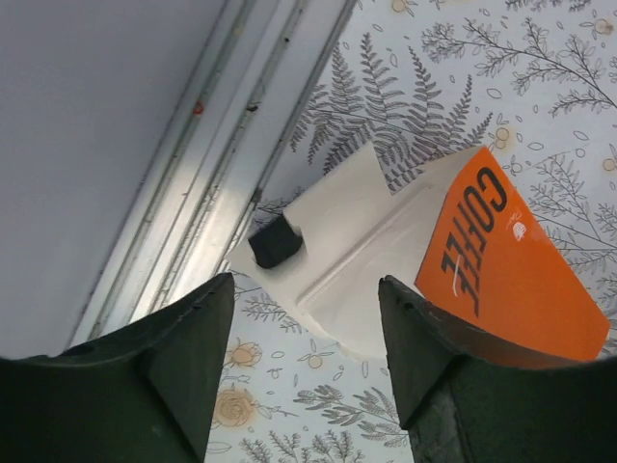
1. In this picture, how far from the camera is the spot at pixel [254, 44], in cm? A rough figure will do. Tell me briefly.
Looking through the camera, the spot at pixel [254, 44] is about 25 cm away.
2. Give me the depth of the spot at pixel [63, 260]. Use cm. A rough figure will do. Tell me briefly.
Looking through the camera, the spot at pixel [63, 260] is about 23 cm away.
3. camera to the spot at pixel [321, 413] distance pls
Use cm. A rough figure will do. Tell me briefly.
In camera coordinates, the spot at pixel [321, 413] has a depth of 26 cm.
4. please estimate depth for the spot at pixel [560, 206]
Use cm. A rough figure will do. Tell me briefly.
The z-distance from the camera to the spot at pixel [560, 206] is 25 cm.
